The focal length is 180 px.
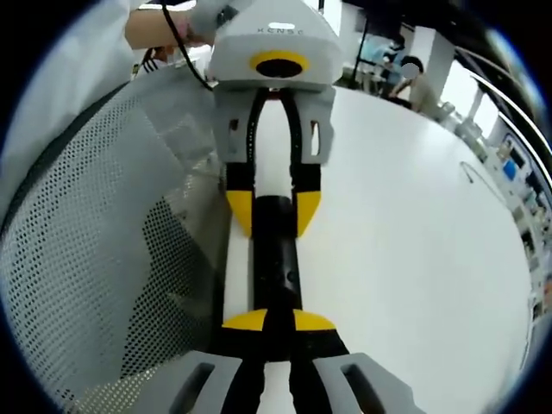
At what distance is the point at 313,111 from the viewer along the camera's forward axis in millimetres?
117

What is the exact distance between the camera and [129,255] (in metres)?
0.127

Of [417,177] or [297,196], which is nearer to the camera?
[297,196]

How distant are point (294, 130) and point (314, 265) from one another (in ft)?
0.379

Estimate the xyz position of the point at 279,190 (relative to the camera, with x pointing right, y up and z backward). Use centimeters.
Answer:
(0.2, 3.6, -20.4)

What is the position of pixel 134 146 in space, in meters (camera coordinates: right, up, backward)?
(-0.158, 0.084, -0.144)

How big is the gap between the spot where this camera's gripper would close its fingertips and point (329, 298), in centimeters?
3.8

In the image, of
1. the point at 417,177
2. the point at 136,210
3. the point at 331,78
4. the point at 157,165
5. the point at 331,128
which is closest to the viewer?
the point at 331,78

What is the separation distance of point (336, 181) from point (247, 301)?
6.80 inches

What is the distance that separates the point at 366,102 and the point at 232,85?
569mm

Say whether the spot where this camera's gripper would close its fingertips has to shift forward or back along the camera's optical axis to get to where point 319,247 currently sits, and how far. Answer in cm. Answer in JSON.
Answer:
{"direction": "forward", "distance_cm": 4.0}

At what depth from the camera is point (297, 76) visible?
79 millimetres

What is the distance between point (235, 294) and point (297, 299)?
51mm

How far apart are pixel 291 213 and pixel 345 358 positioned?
0.131m

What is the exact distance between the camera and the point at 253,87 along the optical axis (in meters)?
0.105

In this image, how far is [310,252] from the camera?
0.165m

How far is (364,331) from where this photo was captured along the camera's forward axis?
124 mm

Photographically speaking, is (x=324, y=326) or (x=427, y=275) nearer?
(x=324, y=326)

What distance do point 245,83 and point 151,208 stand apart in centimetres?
16.2

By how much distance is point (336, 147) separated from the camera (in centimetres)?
26.3

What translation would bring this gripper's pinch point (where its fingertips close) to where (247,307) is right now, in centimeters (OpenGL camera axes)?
(-3.4, -1.3, -0.6)

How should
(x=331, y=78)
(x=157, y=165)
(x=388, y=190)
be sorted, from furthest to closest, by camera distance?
(x=388, y=190) > (x=157, y=165) > (x=331, y=78)

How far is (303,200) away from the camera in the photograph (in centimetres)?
14.4

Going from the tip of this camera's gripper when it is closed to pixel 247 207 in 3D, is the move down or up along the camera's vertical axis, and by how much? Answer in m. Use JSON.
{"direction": "up", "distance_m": 0.067}

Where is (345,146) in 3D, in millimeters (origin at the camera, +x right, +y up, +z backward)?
(114, 126, -269)

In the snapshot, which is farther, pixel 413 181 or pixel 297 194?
pixel 413 181

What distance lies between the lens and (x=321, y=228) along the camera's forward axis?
0.180 metres
